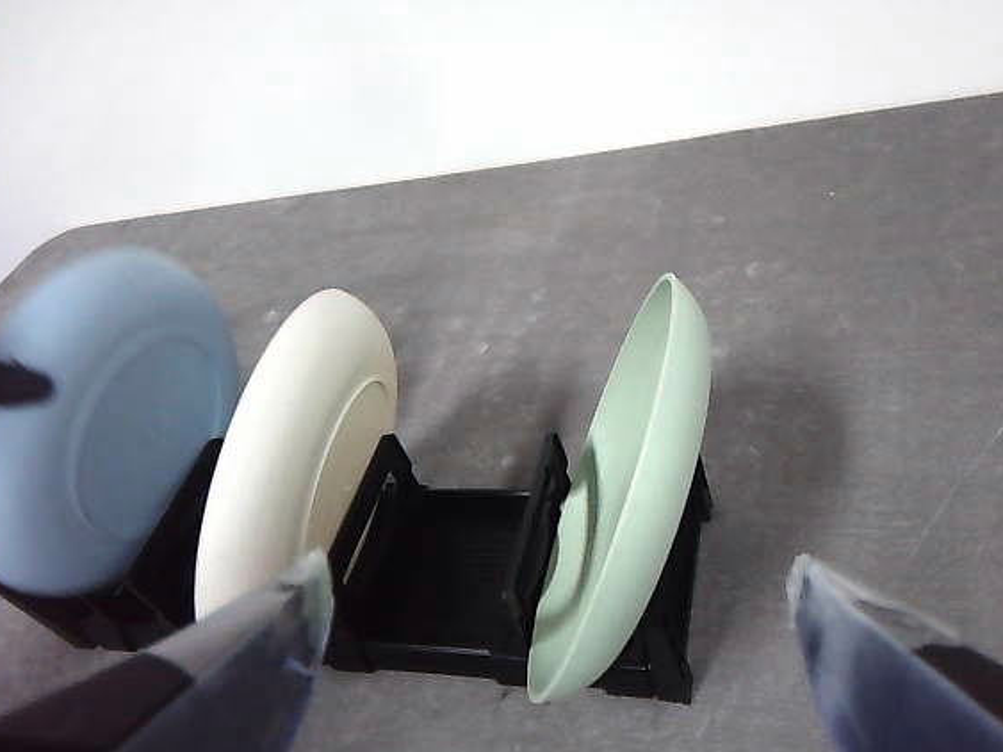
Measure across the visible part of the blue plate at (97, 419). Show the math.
Physical span ~ 18.7 cm
Edge pixels: (66, 593), (142, 250)
Apparent span = sqrt((142 - 66)**2 + (593 - 250)**2) = 351 px
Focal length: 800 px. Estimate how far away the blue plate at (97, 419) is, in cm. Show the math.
Distance from the camera = focal length * physical span / apparent span = 800 * 18.7 / 351 = 42.6 cm
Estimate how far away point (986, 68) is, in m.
0.641
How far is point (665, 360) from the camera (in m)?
0.286
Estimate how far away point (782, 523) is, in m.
0.441
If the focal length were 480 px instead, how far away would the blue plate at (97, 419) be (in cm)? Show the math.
Distance from the camera = focal length * physical span / apparent span = 480 * 18.7 / 351 = 25.6 cm
